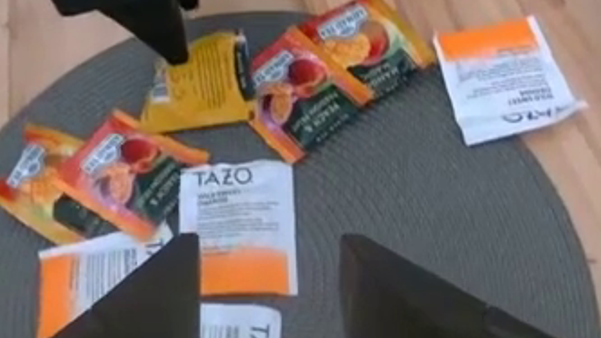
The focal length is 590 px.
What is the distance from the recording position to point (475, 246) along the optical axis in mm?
315

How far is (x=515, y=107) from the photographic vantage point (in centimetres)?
34.7

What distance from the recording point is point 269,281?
0.310 metres

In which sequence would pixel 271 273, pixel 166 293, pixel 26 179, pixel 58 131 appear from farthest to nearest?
1. pixel 58 131
2. pixel 26 179
3. pixel 271 273
4. pixel 166 293

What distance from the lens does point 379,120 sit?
1.156 ft

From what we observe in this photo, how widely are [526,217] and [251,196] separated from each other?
0.144 m

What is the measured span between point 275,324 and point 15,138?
21.2 cm

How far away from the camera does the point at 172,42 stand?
0.331m

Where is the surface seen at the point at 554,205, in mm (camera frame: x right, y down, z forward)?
(130, 18, 323)

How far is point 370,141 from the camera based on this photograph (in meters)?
0.346

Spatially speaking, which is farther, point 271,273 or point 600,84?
point 600,84

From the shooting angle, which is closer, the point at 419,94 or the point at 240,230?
the point at 240,230

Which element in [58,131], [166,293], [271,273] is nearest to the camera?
[166,293]

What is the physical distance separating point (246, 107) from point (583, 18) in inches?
8.30

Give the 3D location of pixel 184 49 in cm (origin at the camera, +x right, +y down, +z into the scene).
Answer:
(-6.9, -7.1, 34.1)

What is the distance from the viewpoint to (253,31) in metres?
0.392

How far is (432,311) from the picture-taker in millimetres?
77

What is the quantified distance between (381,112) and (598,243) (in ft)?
0.422

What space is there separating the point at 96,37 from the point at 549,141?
0.298m

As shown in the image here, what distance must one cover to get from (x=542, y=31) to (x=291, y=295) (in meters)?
0.222

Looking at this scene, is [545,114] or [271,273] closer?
[271,273]

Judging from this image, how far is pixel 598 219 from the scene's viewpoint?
320 millimetres

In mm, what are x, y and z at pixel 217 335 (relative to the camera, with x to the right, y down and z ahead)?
(-43, 85, 298)
